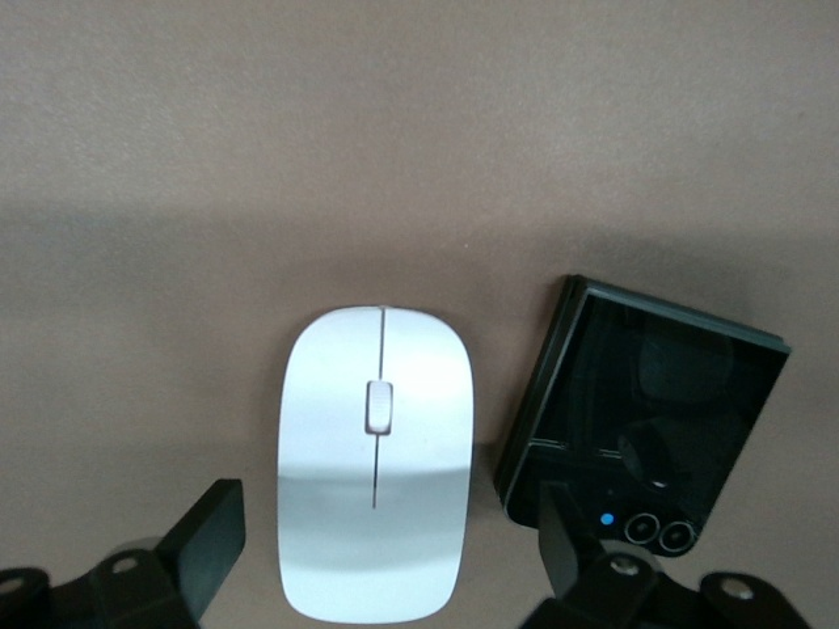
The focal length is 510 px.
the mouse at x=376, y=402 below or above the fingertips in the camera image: above
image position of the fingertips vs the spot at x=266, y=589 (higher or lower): higher
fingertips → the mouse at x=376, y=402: 5 cm
